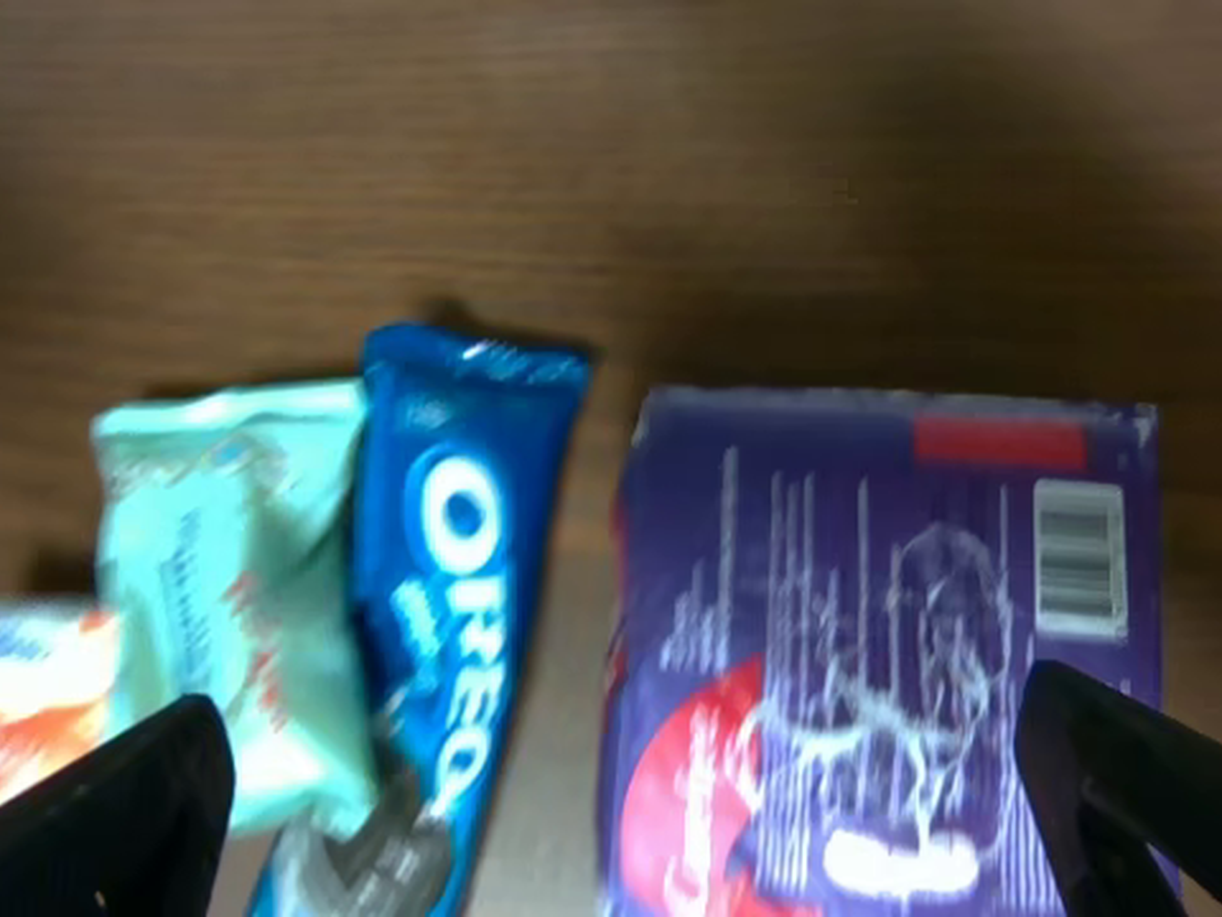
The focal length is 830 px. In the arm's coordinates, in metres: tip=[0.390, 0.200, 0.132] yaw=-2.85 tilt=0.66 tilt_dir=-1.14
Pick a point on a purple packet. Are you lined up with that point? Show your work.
Purple packet: at (889, 546)
Going straight down, the gripper lands at: (643, 707)
Gap right in the picture ≈ 0.053 m
Gap up in the picture ≈ 0.033 m
Picture right, in the arm's axes = (cos(yaw), sin(yaw)) = (cos(-2.85), sin(-2.85)) = (-0.958, -0.287)
Picture up, in the arm's axes = (-sin(yaw), cos(yaw)) = (0.287, -0.958)
Move = gap right × picture right + gap up × picture up = 0.053 × (-0.958, -0.287) + 0.033 × (0.287, -0.958) = (-0.041, -0.047) m
Goal = tip + move = (0.390, 0.200) + (-0.041, -0.047) = (0.349, 0.153) m
Distance to move = √((-0.041)² + (-0.047)²) = 0.062 m
Lined up (within 0.02 m)? 0.062 ≥ 0.02, so no
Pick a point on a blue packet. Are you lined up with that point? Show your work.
Blue packet: at (474, 398)
Going straight down, the gripper lands at: (643, 707)
Gap right in the picture ≈ -0.046 m
Gap up in the picture ≈ 0.076 m
Picture right, in the arm's axes = (cos(yaw), sin(yaw)) = (cos(-2.85), sin(-2.85)) = (-0.958, -0.287)
Picture up, in the arm's axes = (-sin(yaw), cos(yaw)) = (0.287, -0.958)
Move = gap right × picture right + gap up × picture up = -0.046 × (-0.958, -0.287) + 0.076 × (0.287, -0.958) = (0.066, -0.060) m
Goal = tip + move = (0.390, 0.200) + (0.066, -0.060) = (0.456, 0.140) m
Distance to move = √(0.066² + (-0.060)²) = 0.089 m
Lined up (within 0.02 m)? 0.089 ≥ 0.02, so no
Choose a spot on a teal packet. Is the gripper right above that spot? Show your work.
Teal packet: at (227, 467)
Going straight down, the gripper lands at: (643, 707)
Gap right in the picture ≈ -0.111 m
Gap up in the picture ≈ 0.057 m
Picture right, in the arm's axes = (cos(yaw), sin(yaw)) = (cos(-2.85), sin(-2.85)) = (-0.958, -0.287)
Picture up, in the arm's axes = (-sin(yaw), cos(yaw)) = (0.287, -0.958)
Move = gap right × picture right + gap up × picture up = -0.111 × (-0.958, -0.287) + 0.057 × (0.287, -0.958) = (0.123, -0.023) m
Goal = tip + move = (0.390, 0.200) + (0.123, -0.023) = (0.513, 0.177) m
Distance to move = √(0.123² + (-0.023)²) = 0.125 m
Lined up (within 0.02 m)? 0.125 ≥ 0.02, so no
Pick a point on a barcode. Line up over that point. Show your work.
Barcode: at (1080, 602)
Going straight down, the gripper lands at: (643, 707)
Gap right in the picture ≈ 0.091 m
Gap up in the picture ≈ 0.022 m
Picture right, in the arm's axes = (cos(yaw), sin(yaw)) = (cos(-2.85), sin(-2.85)) = (-0.958, -0.287)
Picture up, in the arm's axes = (-sin(yaw), cos(yaw)) = (0.287, -0.958)
Move = gap right × picture right + gap up × picture up = 0.091 × (-0.958, -0.287) + 0.022 × (0.287, -0.958) = (-0.081, -0.047) m
Goal = tip + move = (0.390, 0.200) + (-0.081, -0.047) = (0.309, 0.153) m
Distance to move = √((-0.081)² + (-0.047)²) = 0.094 m
Lined up to begin with (within 0.02 m)? 0.094 ≥ 0.02, so no
